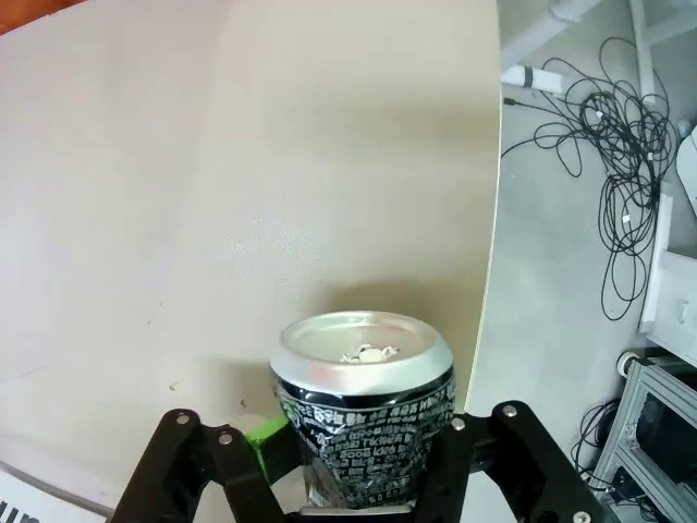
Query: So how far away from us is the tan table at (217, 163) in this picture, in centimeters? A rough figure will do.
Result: 14 centimeters
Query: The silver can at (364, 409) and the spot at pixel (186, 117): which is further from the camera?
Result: the spot at pixel (186, 117)
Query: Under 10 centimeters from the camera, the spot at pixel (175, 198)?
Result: no
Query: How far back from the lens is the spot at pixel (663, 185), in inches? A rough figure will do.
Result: 37 inches
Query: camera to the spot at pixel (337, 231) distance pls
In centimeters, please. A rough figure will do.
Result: 15 centimeters
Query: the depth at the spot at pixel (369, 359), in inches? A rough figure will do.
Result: 4 inches
